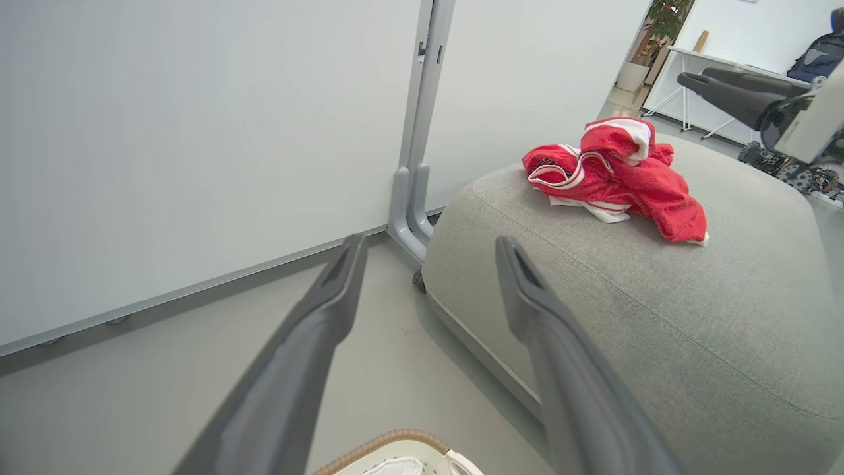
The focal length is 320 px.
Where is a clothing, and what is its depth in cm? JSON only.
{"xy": [610, 177], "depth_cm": 43.2}
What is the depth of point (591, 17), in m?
0.877
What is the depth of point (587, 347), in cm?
7.3
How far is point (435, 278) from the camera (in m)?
0.595
